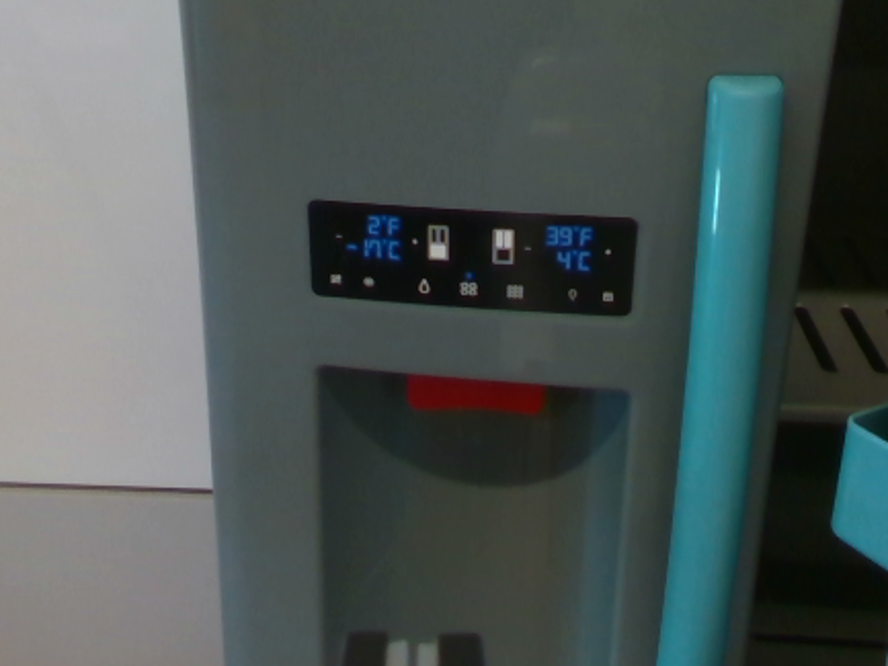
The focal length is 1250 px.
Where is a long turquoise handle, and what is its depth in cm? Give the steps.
Pixel: (745, 105)
Endpoints: (685, 400), (755, 406)
Size in pixels = √((755 - 685)² + (406 - 400)²) = 70 px
Physical size ≈ 1.9 cm
Depth = focal length · physical size / size in pixels = 1250 · 1.9 / 70 = 33.9 cm
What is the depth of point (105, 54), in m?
0.55
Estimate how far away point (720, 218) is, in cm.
32.1
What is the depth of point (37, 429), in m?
0.64
